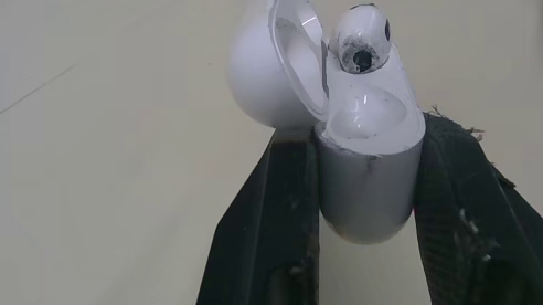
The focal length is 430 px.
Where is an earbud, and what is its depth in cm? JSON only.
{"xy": [363, 33], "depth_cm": 8.9}
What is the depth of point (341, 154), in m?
0.073
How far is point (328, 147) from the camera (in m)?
0.073
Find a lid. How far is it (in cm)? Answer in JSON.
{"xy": [279, 51], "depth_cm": 7.2}
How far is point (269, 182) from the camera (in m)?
0.067
